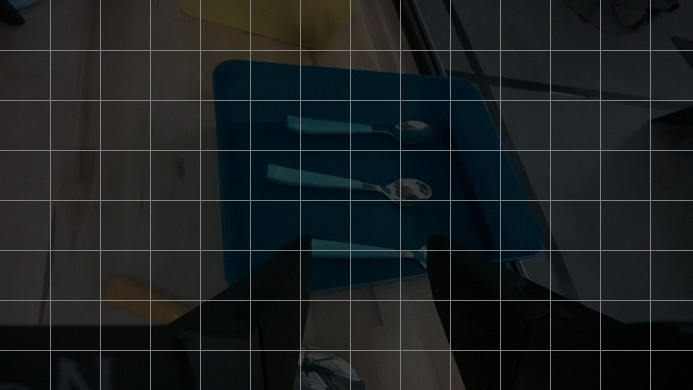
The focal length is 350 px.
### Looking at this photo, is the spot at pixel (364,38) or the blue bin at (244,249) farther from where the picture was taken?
The spot at pixel (364,38).

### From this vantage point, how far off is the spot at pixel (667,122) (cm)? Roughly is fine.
225 centimeters.

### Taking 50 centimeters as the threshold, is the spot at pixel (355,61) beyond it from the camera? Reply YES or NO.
NO.

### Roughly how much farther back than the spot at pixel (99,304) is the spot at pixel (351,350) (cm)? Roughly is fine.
4 centimeters.

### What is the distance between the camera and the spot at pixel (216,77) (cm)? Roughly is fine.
27 centimeters.

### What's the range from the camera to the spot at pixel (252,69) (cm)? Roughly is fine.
28 centimeters.

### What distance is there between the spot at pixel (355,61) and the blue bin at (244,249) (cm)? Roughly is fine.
26 centimeters.

